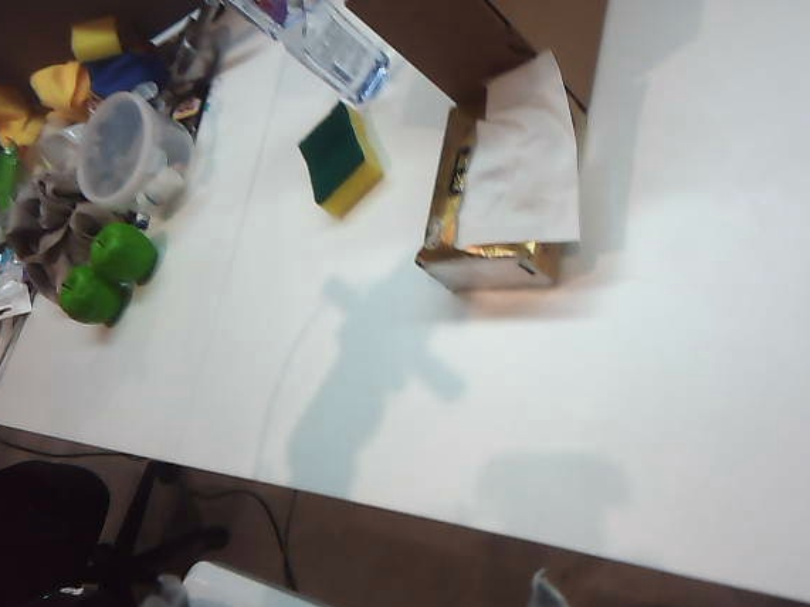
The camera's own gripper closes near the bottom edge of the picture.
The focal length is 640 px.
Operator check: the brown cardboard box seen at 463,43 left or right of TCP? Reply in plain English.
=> Measured against the claw, the brown cardboard box seen at 463,43 lies right.
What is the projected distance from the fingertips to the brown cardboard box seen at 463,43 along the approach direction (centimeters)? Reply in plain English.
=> For the fingertips to be even with the brown cardboard box seen at 463,43, the arm must advance 42.6 centimetres.
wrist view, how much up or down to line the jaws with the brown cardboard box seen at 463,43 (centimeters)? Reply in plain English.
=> In the gripper frame, the vertical correction needed to align with the brown cardboard box seen at 463,43 is 2.2 centimetres up.
